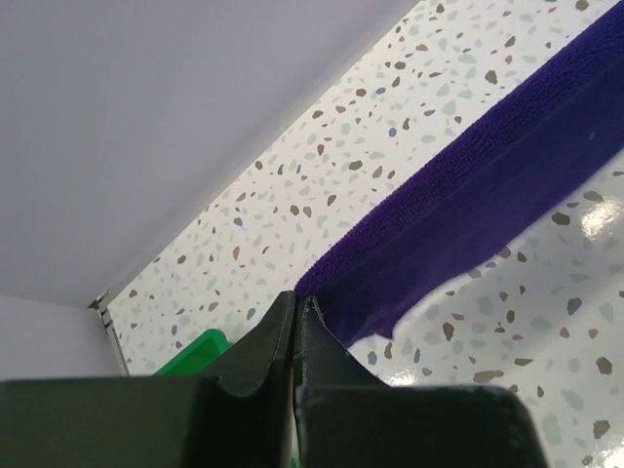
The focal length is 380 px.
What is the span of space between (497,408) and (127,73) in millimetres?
562

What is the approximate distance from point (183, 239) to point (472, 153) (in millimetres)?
597

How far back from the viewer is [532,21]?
0.514m

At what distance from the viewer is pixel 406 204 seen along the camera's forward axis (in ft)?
0.471

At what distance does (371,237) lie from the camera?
145mm

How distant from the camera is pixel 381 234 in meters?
0.145

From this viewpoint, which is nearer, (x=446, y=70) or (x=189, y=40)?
(x=189, y=40)

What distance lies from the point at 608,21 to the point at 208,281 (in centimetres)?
56.9

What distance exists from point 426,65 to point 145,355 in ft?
2.070

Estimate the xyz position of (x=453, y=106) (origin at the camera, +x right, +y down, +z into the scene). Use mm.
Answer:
(188, -181, 523)

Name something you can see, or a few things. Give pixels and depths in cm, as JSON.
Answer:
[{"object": "towel", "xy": [468, 215], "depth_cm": 15.5}]

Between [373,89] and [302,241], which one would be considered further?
[373,89]

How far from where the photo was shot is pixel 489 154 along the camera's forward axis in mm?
140

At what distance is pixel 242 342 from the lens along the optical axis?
9.5 cm

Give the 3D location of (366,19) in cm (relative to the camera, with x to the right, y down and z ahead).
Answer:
(7.8, -35.8, 61.9)

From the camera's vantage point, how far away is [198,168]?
2.100 feet

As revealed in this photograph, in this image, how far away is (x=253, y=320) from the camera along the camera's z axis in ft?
1.796

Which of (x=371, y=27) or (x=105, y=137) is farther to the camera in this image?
(x=371, y=27)
